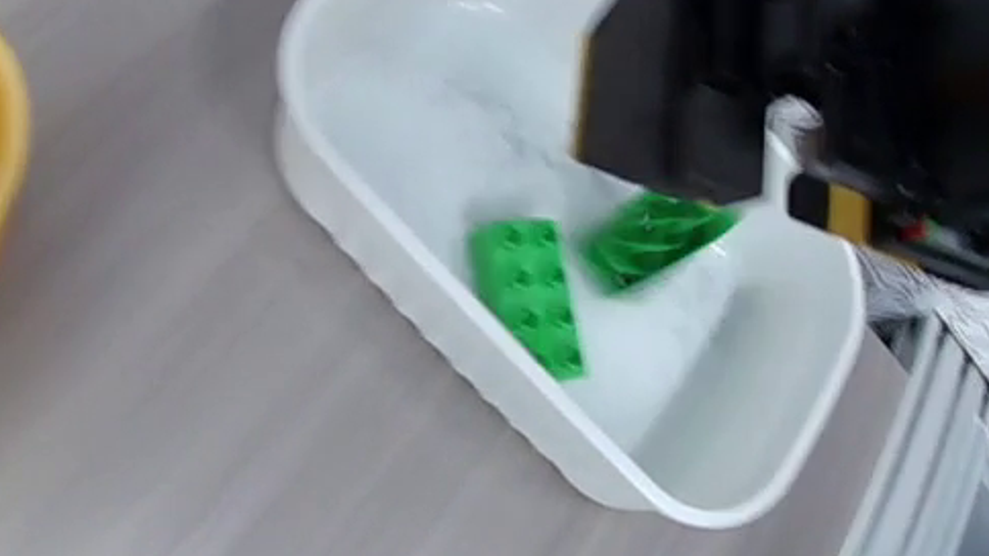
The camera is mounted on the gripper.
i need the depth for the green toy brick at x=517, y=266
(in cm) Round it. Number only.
32
